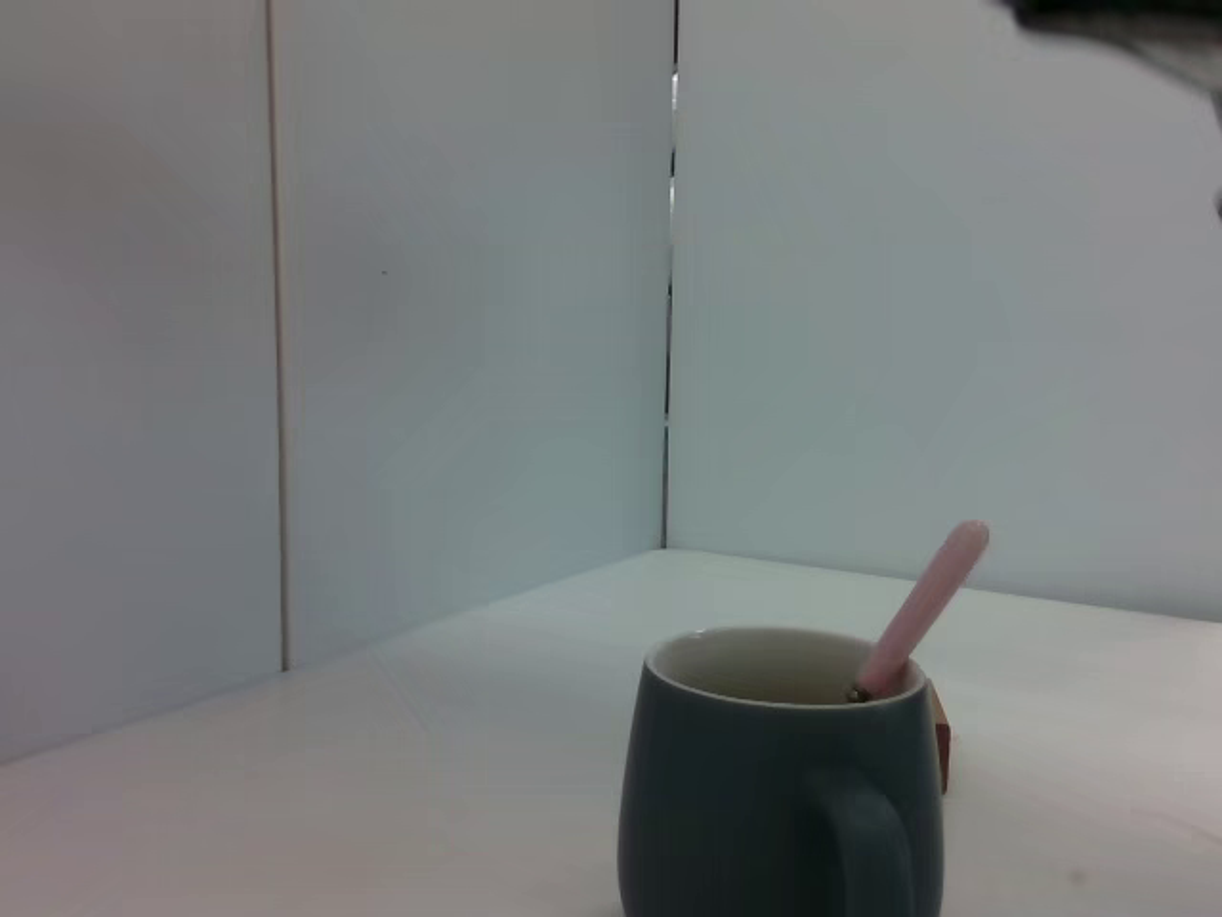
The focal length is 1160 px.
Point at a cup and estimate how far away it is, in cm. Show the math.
Location: (783, 801)
Edge pixels: (627, 772), (938, 772)
Size in the image = 938 - 627 = 311 px
Actual size: about 8.4 cm
Distance = focal length * actual size / size in the image = 1160 * 8.4 / 311 = 31.3 cm
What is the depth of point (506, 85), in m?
0.725
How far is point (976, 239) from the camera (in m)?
0.807
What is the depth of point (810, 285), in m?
0.868
